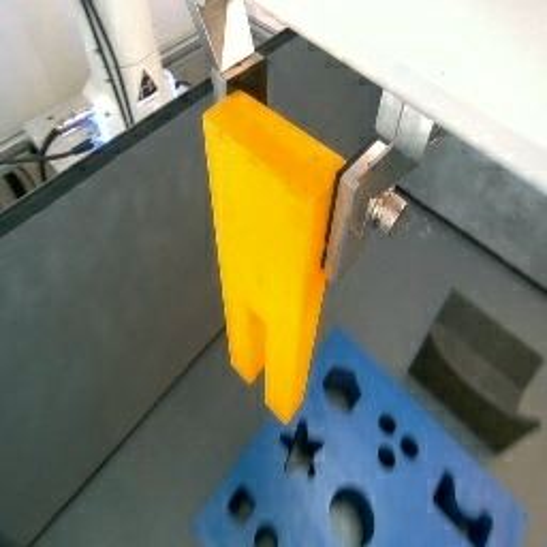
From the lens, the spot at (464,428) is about forty centimetres away.
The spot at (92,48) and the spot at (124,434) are forty-two centimetres apart.
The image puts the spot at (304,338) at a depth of sixteen centimetres.
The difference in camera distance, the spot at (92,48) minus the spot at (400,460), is fifteen centimetres.
